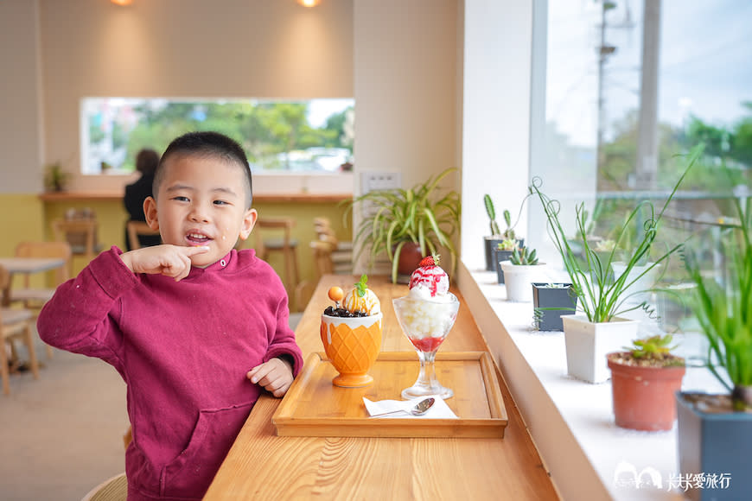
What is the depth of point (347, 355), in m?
1.27
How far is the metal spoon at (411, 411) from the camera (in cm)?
109.5
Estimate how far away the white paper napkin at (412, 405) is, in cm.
111.2
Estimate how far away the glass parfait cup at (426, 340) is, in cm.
118.9
